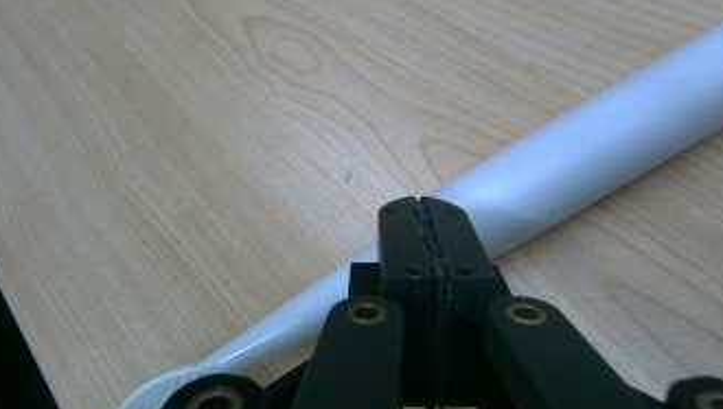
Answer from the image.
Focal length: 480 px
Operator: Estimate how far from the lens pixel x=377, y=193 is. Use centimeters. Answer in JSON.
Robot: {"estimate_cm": 14.8}
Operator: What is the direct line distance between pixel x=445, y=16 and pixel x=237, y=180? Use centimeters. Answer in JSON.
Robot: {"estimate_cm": 9.5}
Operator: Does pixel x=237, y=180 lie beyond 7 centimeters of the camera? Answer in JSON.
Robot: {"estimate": true}
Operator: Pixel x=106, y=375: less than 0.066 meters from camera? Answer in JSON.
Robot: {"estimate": false}
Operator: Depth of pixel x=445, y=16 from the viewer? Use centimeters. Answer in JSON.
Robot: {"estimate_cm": 17.3}
